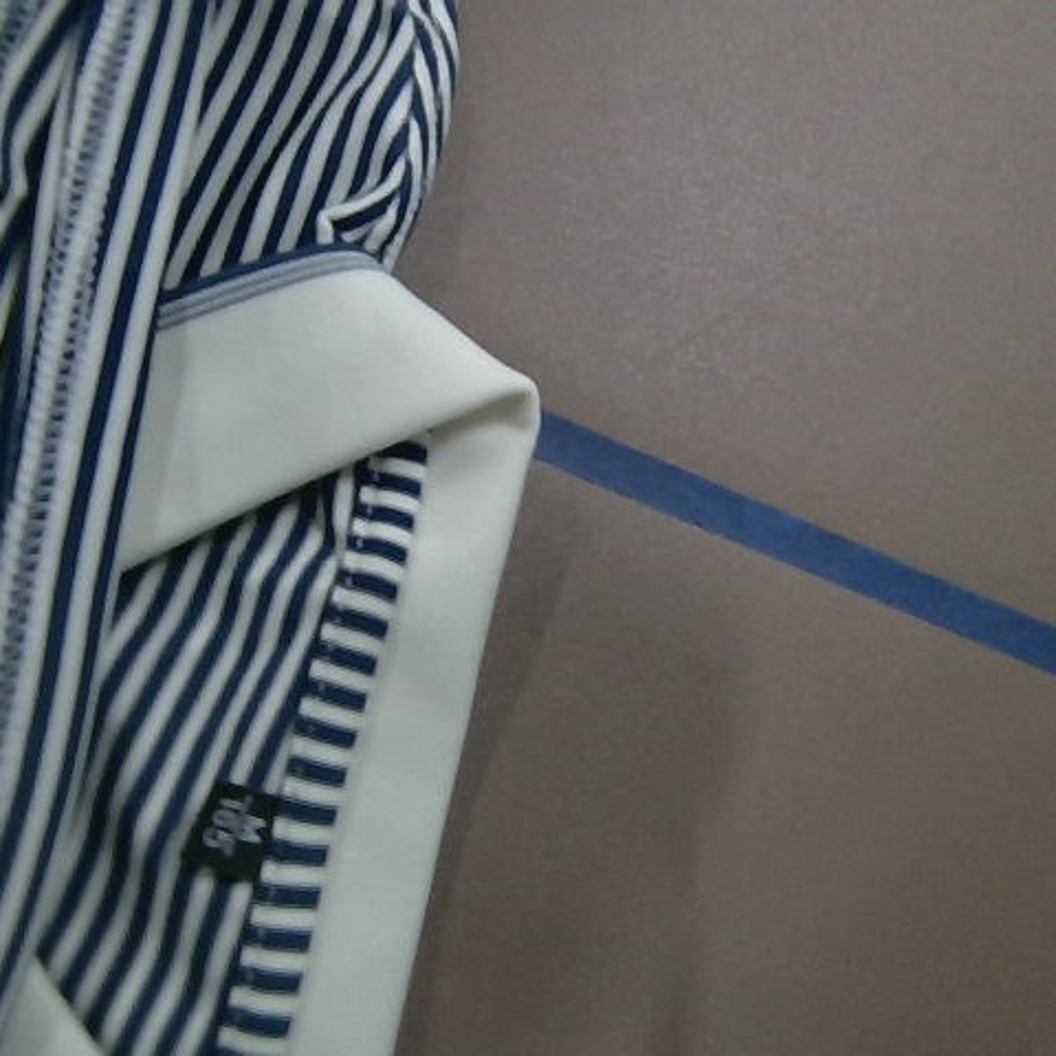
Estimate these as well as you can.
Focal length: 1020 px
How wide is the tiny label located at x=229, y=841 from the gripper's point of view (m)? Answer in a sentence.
The tiny label located at x=229, y=841 is approximately 0.012 m in width.
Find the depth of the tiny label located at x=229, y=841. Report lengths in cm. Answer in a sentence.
The tiny label located at x=229, y=841 has a depth from the camera of 16.5 cm.
